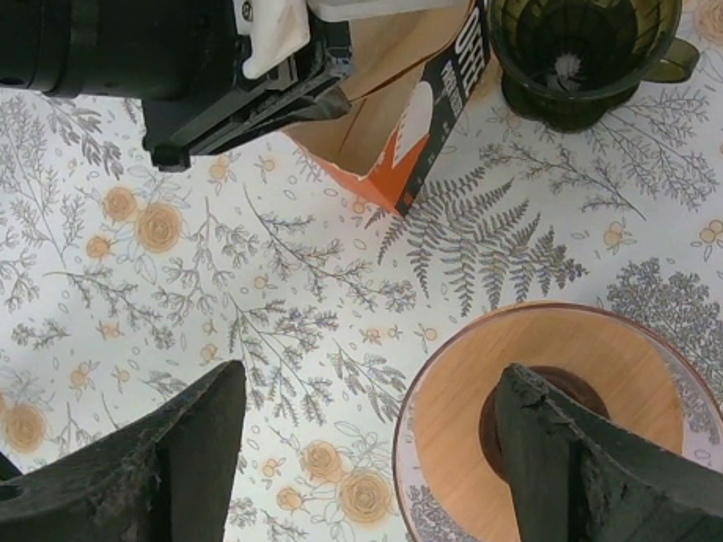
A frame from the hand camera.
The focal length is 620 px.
From the viewpoint of this photo, point <318, 442> is 44.9cm away.
Of the two, point <646, 228> and point <315, 55>, the farther is point <646, 228>.
For point <212, 307> versus point <665, 227>, the deeper object is point <212, 307>.
Along the camera's viewing axis, point <283, 181> is 47.2cm out.
In this image, the depth of point <264, 8> is roughly 16.9cm.
